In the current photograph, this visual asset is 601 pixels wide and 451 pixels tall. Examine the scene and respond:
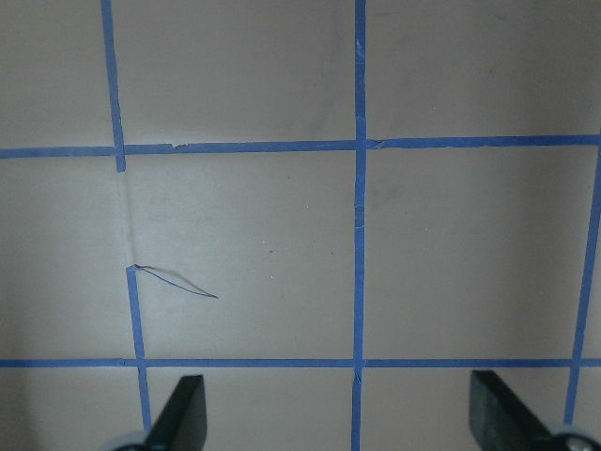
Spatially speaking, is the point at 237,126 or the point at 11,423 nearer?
the point at 237,126

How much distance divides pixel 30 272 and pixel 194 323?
0.19 m

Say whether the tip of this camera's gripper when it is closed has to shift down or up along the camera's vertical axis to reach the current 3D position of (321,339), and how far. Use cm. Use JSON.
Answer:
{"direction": "down", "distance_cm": 6.9}

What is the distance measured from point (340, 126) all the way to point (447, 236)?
15.9 centimetres

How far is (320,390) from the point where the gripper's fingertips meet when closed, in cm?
36.3

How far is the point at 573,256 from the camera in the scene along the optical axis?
454 millimetres

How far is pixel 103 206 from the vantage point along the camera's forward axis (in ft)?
1.51

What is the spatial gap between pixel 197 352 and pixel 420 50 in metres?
0.40

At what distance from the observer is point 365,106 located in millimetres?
429

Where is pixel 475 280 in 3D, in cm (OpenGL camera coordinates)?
(18.4, -5.8, -46.4)

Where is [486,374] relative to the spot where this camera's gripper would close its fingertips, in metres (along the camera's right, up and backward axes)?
(0.047, 0.010, 0.022)

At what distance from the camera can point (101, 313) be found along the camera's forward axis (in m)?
0.49

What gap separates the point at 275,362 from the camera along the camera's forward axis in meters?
0.49

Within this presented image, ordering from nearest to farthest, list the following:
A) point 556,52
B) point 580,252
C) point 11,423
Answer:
point 556,52, point 580,252, point 11,423

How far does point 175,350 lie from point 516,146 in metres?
0.42

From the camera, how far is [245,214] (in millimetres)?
457

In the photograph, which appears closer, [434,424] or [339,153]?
[339,153]

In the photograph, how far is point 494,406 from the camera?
4.95 inches

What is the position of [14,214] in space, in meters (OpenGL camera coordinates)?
(-0.309, 0.012, -0.467)

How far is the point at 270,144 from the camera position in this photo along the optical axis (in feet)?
1.45

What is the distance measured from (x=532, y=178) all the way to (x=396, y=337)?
21.8 cm

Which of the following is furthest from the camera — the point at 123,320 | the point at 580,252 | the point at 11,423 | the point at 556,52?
the point at 11,423

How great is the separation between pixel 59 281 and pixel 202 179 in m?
0.20

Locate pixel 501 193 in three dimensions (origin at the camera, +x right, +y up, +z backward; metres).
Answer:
(0.202, 0.033, -0.443)

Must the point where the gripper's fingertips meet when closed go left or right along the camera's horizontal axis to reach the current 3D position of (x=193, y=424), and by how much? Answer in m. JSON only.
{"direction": "left", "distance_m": 0.044}

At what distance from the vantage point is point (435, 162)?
43.8cm

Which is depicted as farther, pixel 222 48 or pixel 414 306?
pixel 414 306
